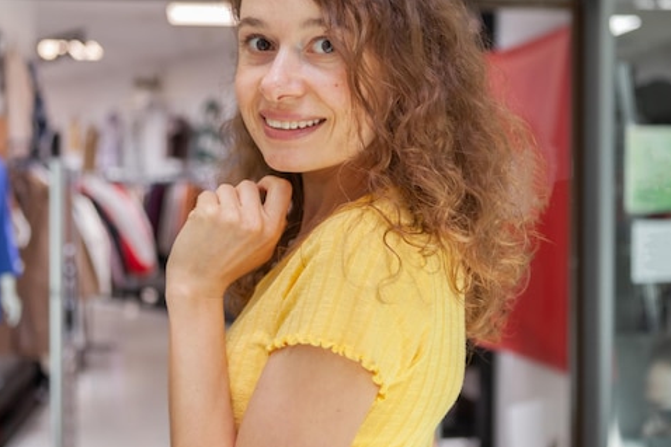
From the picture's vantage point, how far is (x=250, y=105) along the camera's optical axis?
1032 mm

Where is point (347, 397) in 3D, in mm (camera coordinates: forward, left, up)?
(862, -12, -171)

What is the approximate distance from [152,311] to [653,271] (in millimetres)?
6252

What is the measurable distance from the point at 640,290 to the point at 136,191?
5.03 meters

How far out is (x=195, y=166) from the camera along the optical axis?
7.34 meters

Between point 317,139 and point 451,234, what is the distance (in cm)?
19

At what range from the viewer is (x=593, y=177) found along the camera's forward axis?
8.90ft

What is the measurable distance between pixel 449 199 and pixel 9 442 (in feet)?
13.5

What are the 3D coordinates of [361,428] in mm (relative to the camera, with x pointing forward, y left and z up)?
(903, -27, -211)

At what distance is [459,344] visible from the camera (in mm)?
982

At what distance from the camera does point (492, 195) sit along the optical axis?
1.06 metres

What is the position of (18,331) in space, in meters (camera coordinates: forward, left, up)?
(4.05, 1.44, -0.49)

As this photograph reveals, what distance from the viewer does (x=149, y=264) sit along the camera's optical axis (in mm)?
5643

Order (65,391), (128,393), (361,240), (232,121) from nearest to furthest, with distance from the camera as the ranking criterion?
1. (361,240)
2. (232,121)
3. (65,391)
4. (128,393)

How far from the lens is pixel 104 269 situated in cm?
502

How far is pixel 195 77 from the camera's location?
7636 millimetres

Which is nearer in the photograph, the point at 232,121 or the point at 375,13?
the point at 375,13

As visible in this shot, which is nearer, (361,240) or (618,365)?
(361,240)

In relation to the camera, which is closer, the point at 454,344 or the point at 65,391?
the point at 454,344

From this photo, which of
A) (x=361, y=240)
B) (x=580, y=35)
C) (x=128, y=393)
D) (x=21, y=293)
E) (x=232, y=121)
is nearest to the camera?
(x=361, y=240)

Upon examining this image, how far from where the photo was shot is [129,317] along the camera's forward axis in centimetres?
825

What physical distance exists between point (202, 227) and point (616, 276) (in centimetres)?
209

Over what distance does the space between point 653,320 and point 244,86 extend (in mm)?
2219
